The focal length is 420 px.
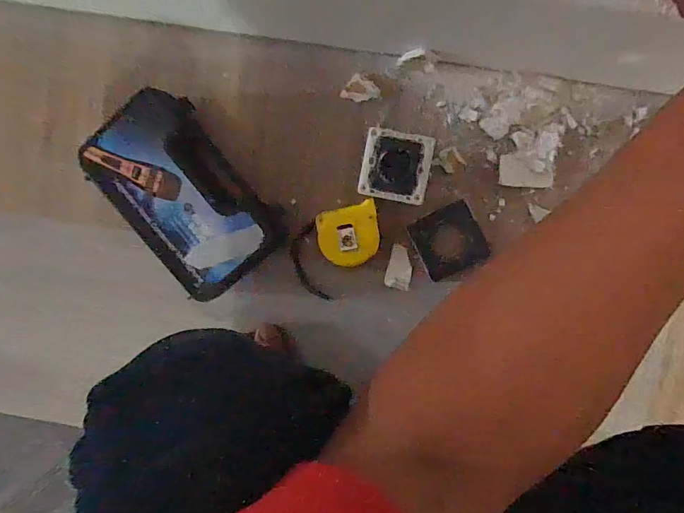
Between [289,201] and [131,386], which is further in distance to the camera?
[289,201]

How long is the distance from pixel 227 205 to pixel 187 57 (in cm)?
20.2

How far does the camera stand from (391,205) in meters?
0.542

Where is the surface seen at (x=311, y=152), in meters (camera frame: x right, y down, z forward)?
(-0.041, -0.138, 0.559)

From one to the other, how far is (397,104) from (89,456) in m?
0.484

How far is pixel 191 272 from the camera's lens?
52.1 cm

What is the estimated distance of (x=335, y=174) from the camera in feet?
1.846

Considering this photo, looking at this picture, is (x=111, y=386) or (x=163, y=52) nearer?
(x=111, y=386)

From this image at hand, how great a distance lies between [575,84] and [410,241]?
27.4cm

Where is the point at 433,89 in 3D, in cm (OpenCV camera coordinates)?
(11.5, -21.0, 52.6)

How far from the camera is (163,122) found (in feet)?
1.700

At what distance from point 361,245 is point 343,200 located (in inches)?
2.90

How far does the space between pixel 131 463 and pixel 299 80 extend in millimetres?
475

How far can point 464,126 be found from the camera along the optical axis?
20.91 inches

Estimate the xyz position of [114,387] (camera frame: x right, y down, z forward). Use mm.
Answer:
(-131, 76, 245)

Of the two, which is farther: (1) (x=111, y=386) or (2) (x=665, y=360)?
(2) (x=665, y=360)

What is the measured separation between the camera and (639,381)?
0.565m

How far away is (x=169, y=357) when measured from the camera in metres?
0.267

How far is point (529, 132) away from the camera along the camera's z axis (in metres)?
0.521

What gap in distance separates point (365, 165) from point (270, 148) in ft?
0.432

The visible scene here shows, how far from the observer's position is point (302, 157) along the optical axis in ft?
1.826
